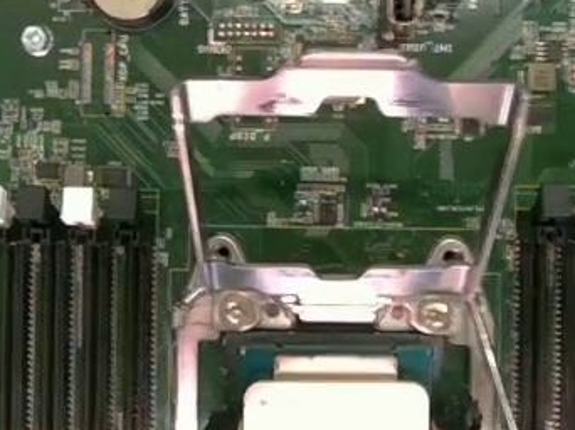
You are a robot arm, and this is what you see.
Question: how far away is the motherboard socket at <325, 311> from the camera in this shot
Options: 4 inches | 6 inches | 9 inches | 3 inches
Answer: 6 inches

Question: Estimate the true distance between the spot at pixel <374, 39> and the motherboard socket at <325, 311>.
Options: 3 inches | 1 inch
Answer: 3 inches

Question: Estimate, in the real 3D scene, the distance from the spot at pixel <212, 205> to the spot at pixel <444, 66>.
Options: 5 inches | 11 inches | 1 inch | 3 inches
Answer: 3 inches

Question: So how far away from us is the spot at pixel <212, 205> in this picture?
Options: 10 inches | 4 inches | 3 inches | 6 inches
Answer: 6 inches

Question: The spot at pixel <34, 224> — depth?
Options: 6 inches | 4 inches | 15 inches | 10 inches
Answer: 6 inches

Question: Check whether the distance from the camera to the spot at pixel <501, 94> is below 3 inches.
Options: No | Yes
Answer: No

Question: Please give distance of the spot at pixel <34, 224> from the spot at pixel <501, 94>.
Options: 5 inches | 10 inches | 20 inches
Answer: 5 inches

